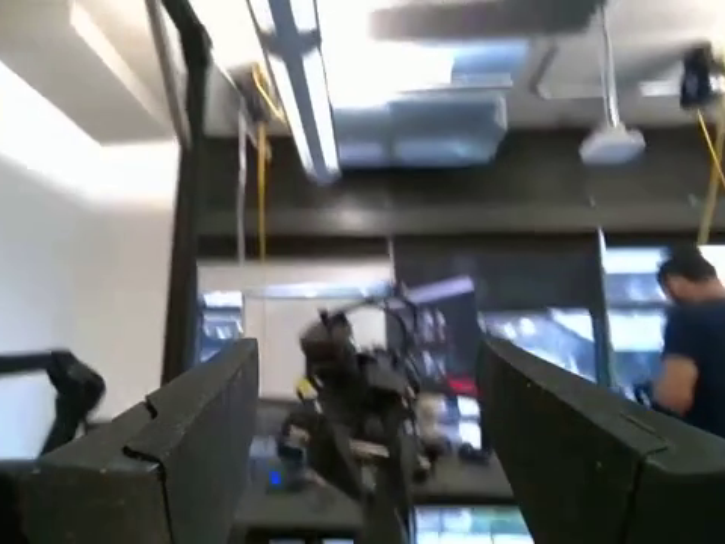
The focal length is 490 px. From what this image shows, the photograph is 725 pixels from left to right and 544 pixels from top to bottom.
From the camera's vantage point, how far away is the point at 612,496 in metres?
0.065

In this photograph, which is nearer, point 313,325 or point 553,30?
point 313,325

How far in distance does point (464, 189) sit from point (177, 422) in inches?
146.78

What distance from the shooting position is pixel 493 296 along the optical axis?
3698mm

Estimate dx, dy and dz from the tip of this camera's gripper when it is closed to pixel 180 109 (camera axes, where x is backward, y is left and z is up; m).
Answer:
(-0.842, 0.367, 0.343)

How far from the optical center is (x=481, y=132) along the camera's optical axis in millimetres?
3292

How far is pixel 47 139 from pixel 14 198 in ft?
1.522

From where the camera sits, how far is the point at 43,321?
297.9cm

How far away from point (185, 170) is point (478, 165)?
3.087 m

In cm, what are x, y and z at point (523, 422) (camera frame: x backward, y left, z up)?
(-8.6, -2.7, -2.6)

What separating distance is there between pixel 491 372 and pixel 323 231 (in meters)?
3.601

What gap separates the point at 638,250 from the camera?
367.1 centimetres

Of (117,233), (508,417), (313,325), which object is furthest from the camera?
(117,233)

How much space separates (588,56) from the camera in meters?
2.871

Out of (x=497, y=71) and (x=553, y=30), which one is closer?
(x=553, y=30)

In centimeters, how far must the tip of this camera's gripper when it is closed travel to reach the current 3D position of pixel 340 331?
47.9

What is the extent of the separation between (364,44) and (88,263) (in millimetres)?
2436

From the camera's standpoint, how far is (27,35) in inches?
91.26

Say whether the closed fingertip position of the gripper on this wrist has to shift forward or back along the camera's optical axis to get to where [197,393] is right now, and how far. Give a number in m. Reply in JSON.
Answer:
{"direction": "back", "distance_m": 0.034}

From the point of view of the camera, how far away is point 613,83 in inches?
116.71

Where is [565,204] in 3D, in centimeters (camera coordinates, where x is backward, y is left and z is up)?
(-361.9, -144.6, 48.2)

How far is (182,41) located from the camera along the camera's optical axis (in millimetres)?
989

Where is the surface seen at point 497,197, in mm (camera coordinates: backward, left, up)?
(-3647, -974, 544)

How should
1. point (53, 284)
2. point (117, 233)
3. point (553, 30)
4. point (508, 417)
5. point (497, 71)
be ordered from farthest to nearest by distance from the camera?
1. point (117, 233)
2. point (53, 284)
3. point (497, 71)
4. point (553, 30)
5. point (508, 417)

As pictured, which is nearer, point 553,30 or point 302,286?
point 553,30

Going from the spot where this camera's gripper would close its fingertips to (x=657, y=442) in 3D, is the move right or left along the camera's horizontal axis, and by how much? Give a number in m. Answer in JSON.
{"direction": "right", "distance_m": 0.034}

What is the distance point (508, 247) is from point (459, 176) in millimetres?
635
